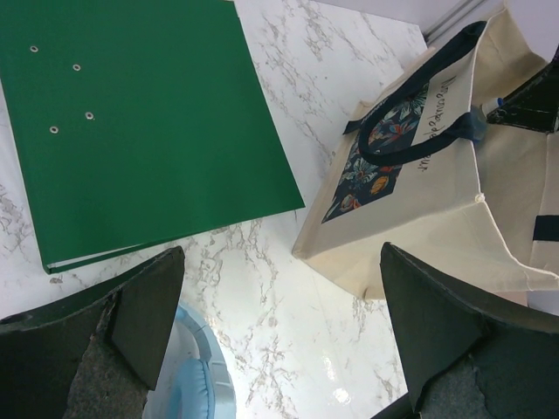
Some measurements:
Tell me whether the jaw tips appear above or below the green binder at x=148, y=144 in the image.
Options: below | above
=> below
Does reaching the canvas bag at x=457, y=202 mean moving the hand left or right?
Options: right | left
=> right
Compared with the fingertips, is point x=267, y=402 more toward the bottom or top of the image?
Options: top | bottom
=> bottom
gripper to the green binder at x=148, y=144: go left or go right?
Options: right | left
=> left
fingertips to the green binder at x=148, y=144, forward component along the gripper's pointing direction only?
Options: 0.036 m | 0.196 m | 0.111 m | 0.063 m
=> 0.196 m
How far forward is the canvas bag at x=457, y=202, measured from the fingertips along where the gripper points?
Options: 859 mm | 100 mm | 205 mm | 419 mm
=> 100 mm
